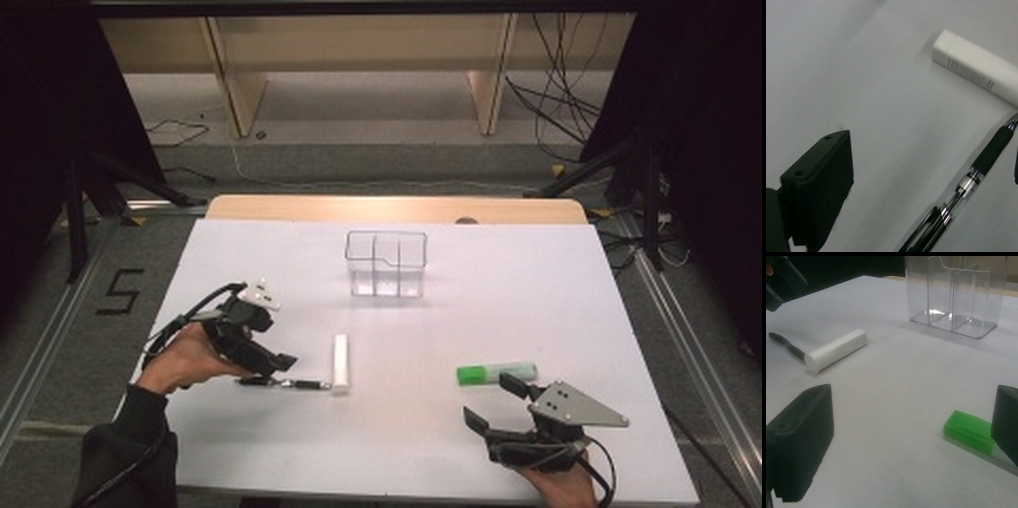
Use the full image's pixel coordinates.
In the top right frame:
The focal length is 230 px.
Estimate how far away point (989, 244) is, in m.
0.151
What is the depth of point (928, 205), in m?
0.157
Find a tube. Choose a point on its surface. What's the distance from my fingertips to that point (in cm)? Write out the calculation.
Where the fingertips would meet: pixel (937, 140), depth ≈ 11.2 cm
Tube: pixel (991, 73), depth ≈ 15.9 cm
Forward = object depth - fingertip depth = 15.9 - 11.2 = 4.7 cm
Right of the fingertips ≈ 4.3 cm
Down from the fingertips ≈ -4.4 cm
Total distance = sqrt(forward^2 + right^2 + down^2) = sqrt(4.7^2 + 4.3^2 + (-4.4)^2) = 7.7 cm
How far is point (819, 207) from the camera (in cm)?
6.9
